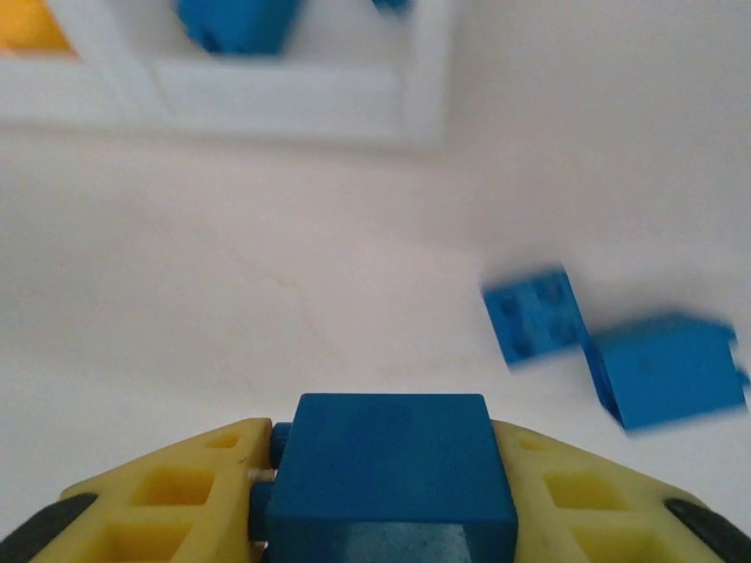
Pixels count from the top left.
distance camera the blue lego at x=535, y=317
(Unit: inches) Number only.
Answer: 6.8
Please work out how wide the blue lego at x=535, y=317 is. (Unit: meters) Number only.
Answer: 0.031
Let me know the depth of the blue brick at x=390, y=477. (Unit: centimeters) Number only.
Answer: 6.6
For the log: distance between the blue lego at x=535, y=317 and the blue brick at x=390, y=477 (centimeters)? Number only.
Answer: 12.2
